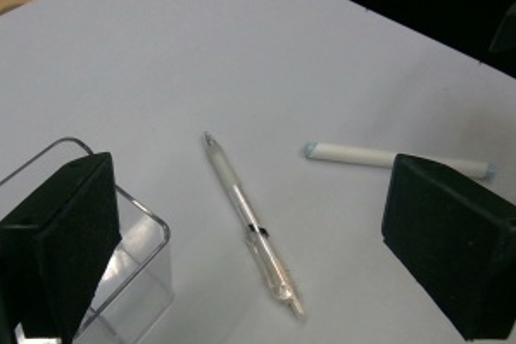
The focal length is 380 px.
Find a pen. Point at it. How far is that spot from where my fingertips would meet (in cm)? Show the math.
Where the fingertips would meet: at (240, 177), depth ≈ 10.8 cm
Pen: at (276, 275), depth ≈ 23.6 cm
Ahead = object depth − fingertip depth = 23.6 − 10.8 = 12.8 cm
Right of the fingertips ≈ 2.8 cm
Down from the fingertips ≈ 5.6 cm
Distance = √(ahead² + right² + down²) = √(12.8² + 2.8² + 5.6²) = 14.2 cm
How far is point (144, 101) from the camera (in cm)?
30.9
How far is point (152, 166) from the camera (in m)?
0.276
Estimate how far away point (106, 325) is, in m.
0.149
